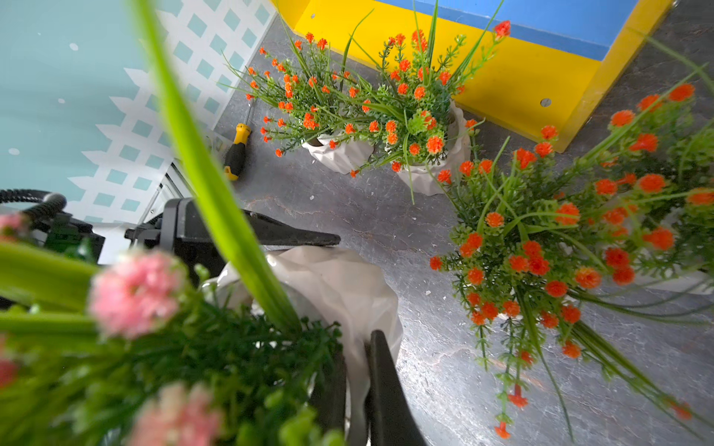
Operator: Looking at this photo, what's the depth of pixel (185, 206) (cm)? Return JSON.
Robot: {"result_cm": 14.6}
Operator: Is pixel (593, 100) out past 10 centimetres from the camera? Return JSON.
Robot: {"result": true}
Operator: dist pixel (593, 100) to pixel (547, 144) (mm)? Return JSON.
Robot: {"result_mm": 104}
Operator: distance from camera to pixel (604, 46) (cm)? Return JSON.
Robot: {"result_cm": 15.6}
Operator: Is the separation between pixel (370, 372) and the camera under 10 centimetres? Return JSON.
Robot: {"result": true}
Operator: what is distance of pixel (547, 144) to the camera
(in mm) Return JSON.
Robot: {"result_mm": 140}
